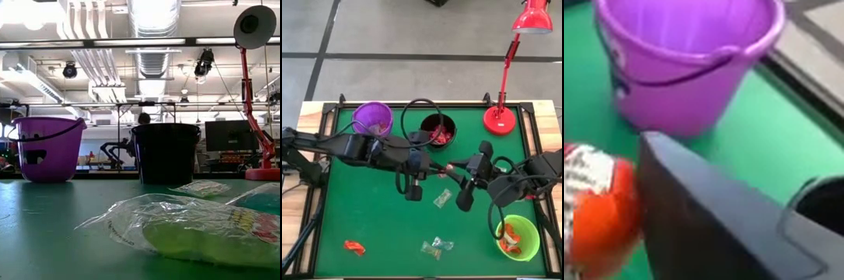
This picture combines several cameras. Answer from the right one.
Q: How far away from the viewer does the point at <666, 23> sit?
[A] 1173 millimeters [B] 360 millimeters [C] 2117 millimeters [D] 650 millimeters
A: [D] 650 millimeters
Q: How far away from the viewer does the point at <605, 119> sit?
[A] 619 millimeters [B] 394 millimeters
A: [A] 619 millimeters
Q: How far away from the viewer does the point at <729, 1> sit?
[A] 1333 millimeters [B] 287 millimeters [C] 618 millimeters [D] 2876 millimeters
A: [C] 618 millimeters
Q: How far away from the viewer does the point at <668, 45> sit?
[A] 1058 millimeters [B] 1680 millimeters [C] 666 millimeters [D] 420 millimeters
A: [C] 666 millimeters
